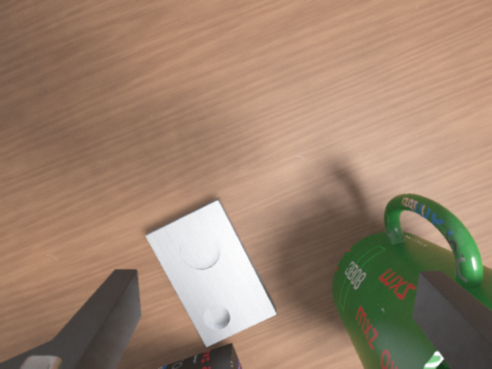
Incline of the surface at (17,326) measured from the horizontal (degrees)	0
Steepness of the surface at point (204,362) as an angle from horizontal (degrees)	90
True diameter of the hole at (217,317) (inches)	0.8
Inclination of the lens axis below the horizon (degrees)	83
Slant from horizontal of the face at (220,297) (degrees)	0
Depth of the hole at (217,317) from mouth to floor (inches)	0.3
